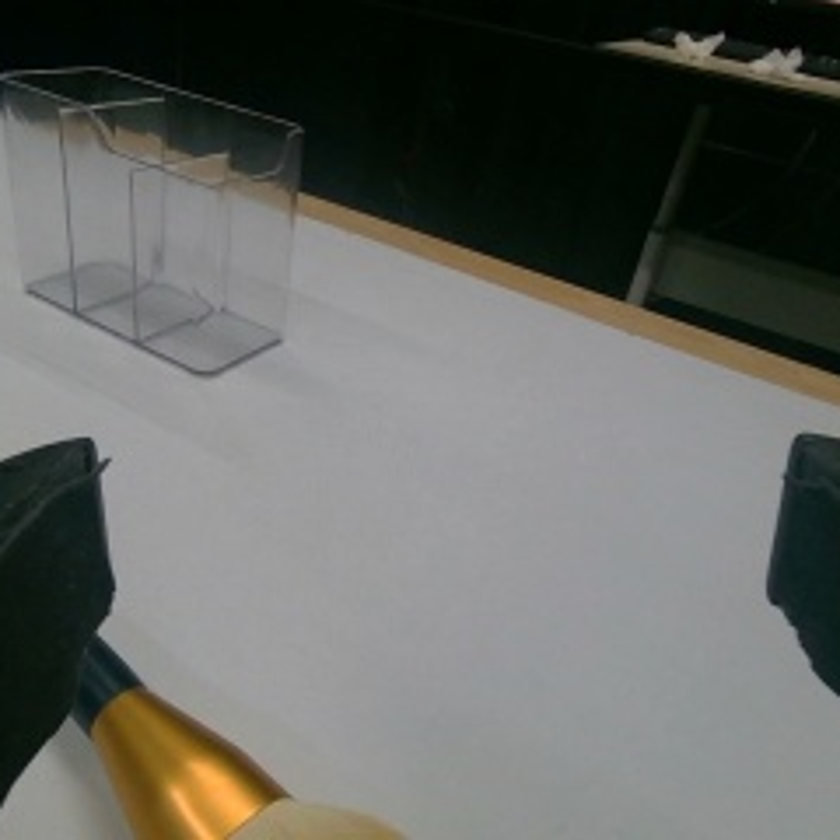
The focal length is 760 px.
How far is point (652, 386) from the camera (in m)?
0.396
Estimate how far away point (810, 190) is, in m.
1.573
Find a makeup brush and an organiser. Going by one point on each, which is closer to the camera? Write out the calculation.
Makeup brush: at (197, 796), depth ≈ 15.6 cm
Organiser: at (155, 173), depth ≈ 30.5 cm
Depths: 15.6 < 30.5
Closer: makeup brush
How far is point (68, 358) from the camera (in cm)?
33.5
